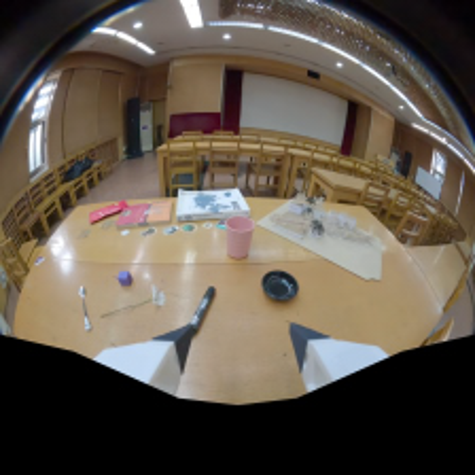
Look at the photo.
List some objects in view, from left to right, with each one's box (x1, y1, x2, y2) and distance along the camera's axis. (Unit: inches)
- red packet: [89, 201, 127, 225]; 28.8 in
- pink book: [117, 204, 151, 229]; 26.1 in
- purple cube: [119, 271, 131, 286]; 16.2 in
- wooden chair: [165, 142, 199, 197]; 84.1 in
- white box: [176, 189, 250, 221]; 29.6 in
- wooden chair: [208, 142, 240, 189]; 95.6 in
- pink cup: [225, 216, 254, 259]; 21.4 in
- wooden chair: [246, 144, 288, 197]; 98.7 in
- black bowl: [261, 271, 299, 301]; 18.2 in
- wooden chair: [335, 157, 356, 176]; 89.6 in
- wooden chair: [358, 182, 390, 218]; 52.9 in

